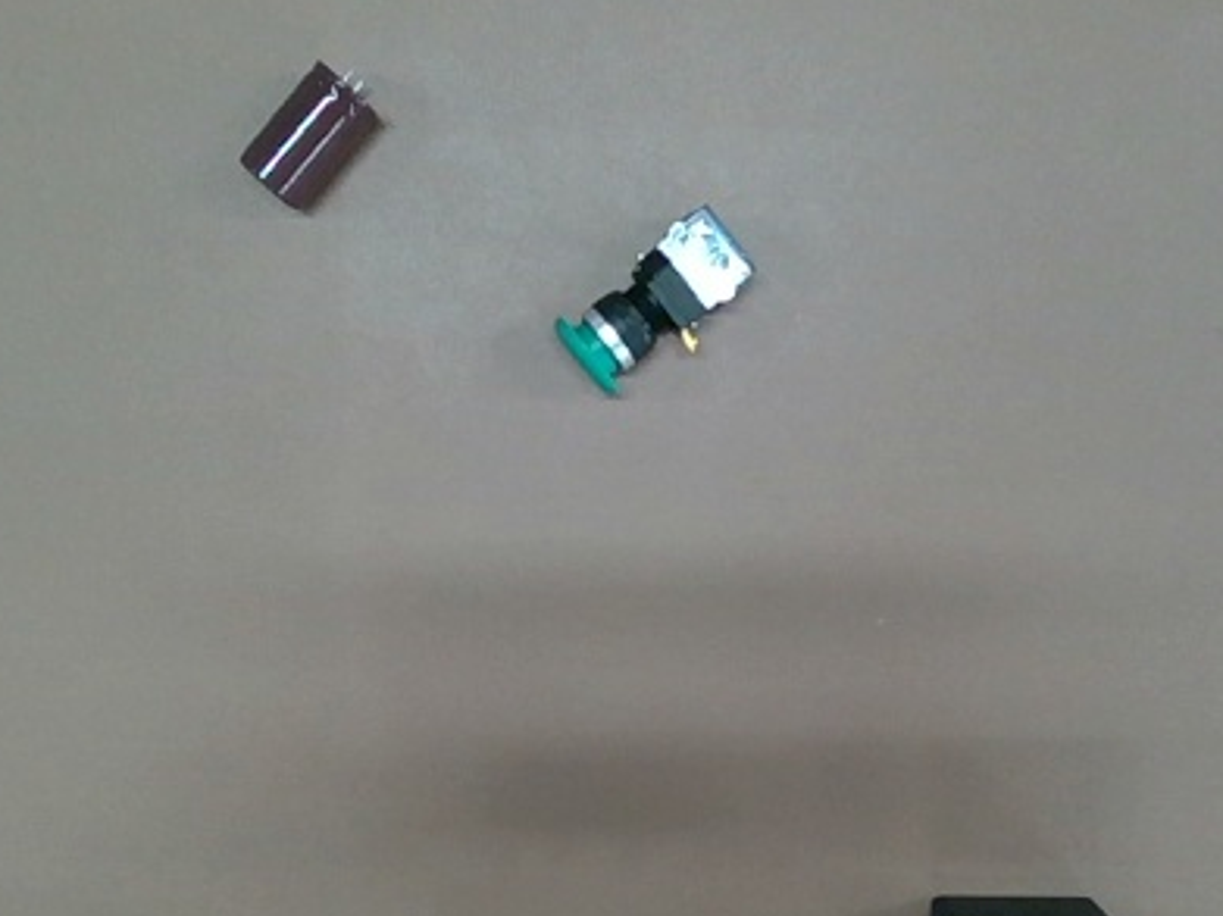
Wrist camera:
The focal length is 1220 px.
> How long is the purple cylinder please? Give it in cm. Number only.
5
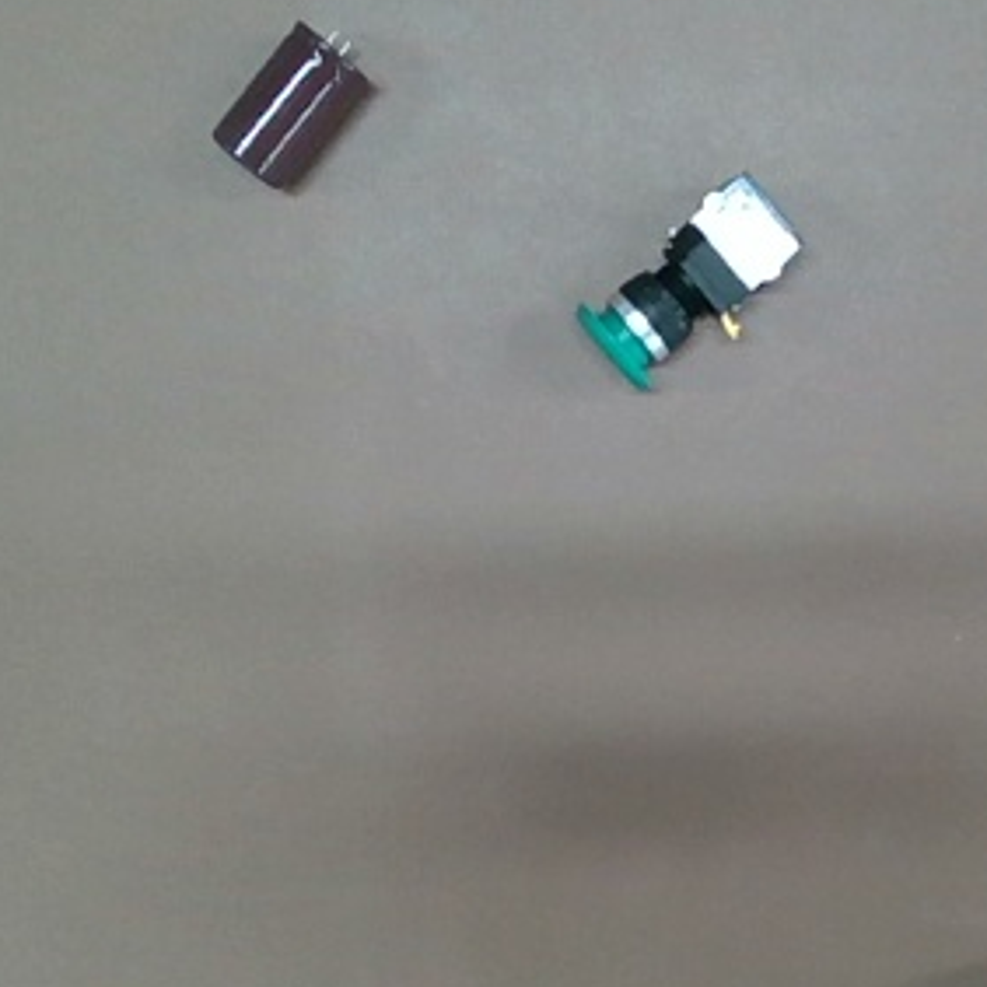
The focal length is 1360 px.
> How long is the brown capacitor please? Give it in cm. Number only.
5
